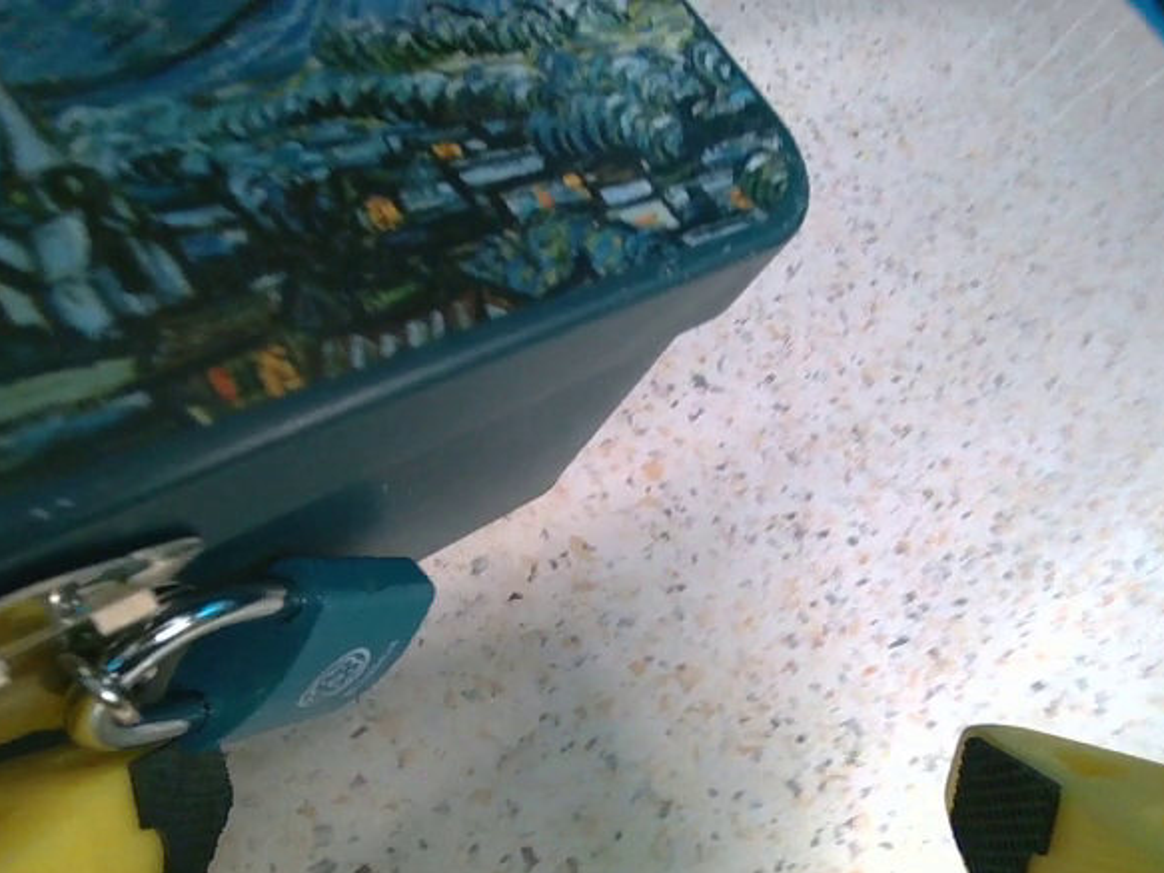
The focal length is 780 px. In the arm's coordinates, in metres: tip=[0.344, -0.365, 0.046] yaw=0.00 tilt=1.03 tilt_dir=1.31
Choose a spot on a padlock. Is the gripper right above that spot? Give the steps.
Padlock: pixel (322, 650)
Where the gripper would land: (501, 793)
Offset right in the image ≈ -0.032 m
Offset up in the image ≈ 0.008 m
Image right, in the arm's axes = (cos(yaw), sin(yaw)) = (cos(0.00), sin(0.00)) = (1.000, 0.000)
Image up, in the arm's axes = (-sin(yaw), cos(yaw)) = (0.000, 1.000)
Move = offset right × image right + offset up × image up = -0.032 × (1.000, 0.000) + 0.008 × (0.000, 1.000) = (-0.032, 0.008) m
Goal = tip + move = (0.344, -0.365) + (-0.032, 0.008) = (0.312, -0.357) m
Distance to move = √((-0.032)² + 0.008²) = 0.033 m
Lined up (within 0.02 m)? 0.033 ≥ 0.02, so no
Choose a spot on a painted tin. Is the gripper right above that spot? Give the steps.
Painted tin: pixel (332, 260)
Where the gripper would land: (501, 793)
Offset right in the image ≈ -0.039 m
Offset up in the image ≈ 0.027 m
Image right, in the arm's axes = (cos(yaw), sin(yaw)) = (cos(0.00), sin(0.00)) = (1.000, 0.000)
Image up, in the arm's axes = (-sin(yaw), cos(yaw)) = (0.000, 1.000)
Move = offset right × image right + offset up × image up = -0.039 × (1.000, 0.000) + 0.027 × (0.000, 1.000) = (-0.039, 0.027) m
Goal = tip + move = (0.344, -0.365) + (-0.039, 0.027) = (0.305, -0.338) m
Distance to move = √((-0.039)² + 0.027²) = 0.047 m
Lined up (within 0.02 m)? 0.047 ≥ 0.02, so no
